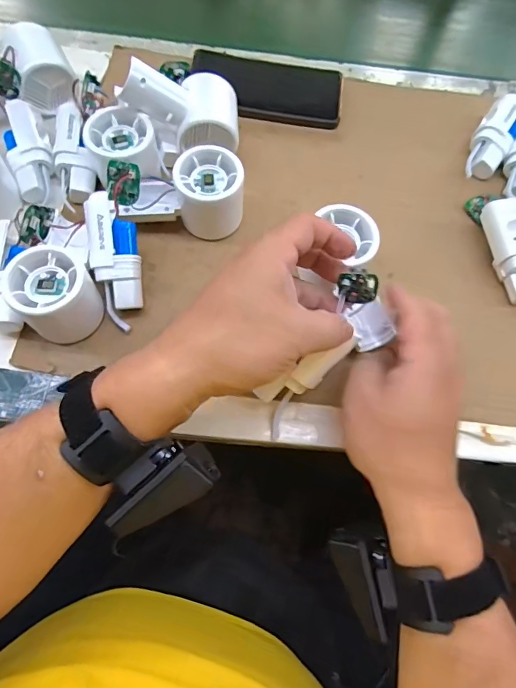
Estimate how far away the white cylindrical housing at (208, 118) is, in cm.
40.8
